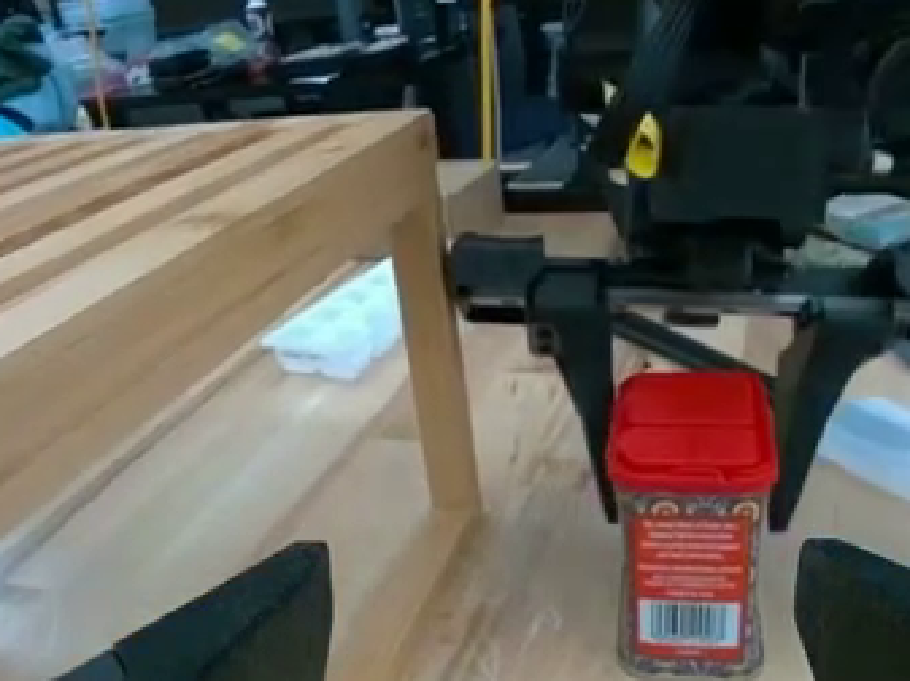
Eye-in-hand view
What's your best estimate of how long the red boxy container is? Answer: Estimated 9.9 cm.
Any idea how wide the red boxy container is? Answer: I'd estimate 4.0 cm.
